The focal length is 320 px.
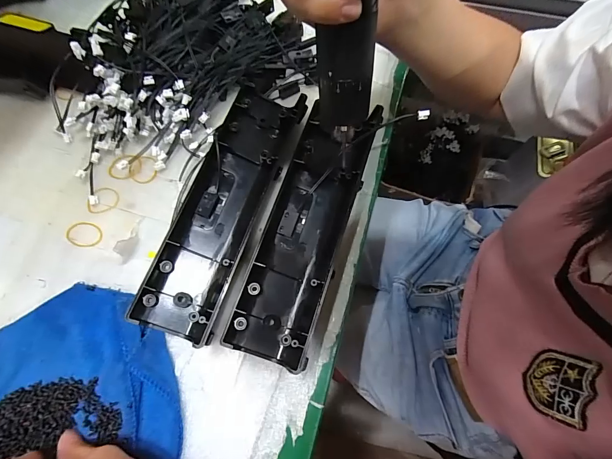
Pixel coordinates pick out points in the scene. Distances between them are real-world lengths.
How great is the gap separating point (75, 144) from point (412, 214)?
437 millimetres

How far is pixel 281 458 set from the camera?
9.74 inches

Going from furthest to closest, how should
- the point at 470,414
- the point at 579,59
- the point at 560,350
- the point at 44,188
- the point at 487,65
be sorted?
the point at 470,414
the point at 44,188
the point at 487,65
the point at 579,59
the point at 560,350

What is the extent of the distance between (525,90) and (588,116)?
66 mm

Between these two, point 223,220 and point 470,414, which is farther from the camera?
point 470,414

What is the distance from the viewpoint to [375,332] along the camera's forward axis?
17.49 inches

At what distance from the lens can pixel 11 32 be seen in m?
0.351

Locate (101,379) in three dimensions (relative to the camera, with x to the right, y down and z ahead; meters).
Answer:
(-0.166, 0.122, 0.260)

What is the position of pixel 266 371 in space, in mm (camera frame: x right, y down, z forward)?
(-33, 117, 263)

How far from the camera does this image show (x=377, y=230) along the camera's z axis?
46.2 cm

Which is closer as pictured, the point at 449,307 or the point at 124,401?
the point at 124,401

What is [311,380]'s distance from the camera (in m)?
0.264

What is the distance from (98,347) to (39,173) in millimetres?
198

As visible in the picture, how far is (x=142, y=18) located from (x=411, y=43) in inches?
11.70

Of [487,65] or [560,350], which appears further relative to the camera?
[487,65]

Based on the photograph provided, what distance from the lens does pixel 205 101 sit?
13.16 inches

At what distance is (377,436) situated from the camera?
93.7 centimetres

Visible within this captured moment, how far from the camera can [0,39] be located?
13.56 inches

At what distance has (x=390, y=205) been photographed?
50.5 cm

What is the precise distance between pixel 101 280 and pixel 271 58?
0.283 m

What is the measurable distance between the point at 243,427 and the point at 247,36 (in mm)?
380

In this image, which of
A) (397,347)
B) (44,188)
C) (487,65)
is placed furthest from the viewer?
(397,347)

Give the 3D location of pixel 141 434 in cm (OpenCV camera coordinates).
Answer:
(-12.7, 15.9, 24.7)
